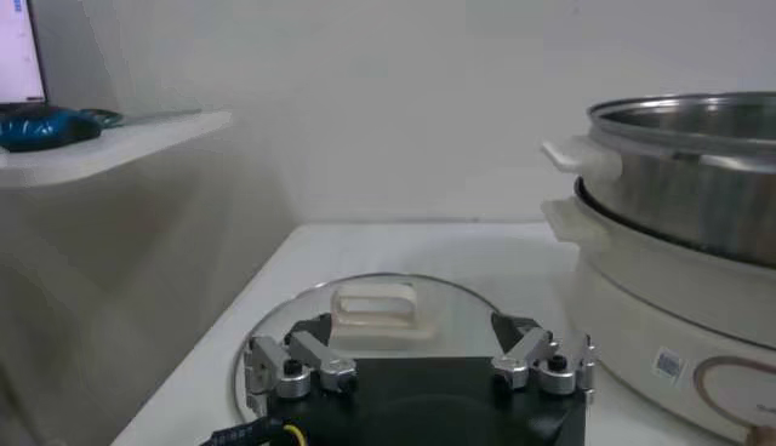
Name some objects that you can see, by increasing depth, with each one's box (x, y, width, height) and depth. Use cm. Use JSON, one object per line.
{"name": "stainless steel steamer pot", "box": [542, 92, 234, 176], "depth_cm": 24.5}
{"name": "white electric cooker", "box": [543, 183, 233, 258], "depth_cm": 27.3}
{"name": "blue computer mouse", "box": [0, 104, 103, 49], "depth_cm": 35.8}
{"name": "white shelf", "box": [0, 112, 232, 76], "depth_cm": 36.3}
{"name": "glass pot lid", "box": [234, 273, 269, 148], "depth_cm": 38.8}

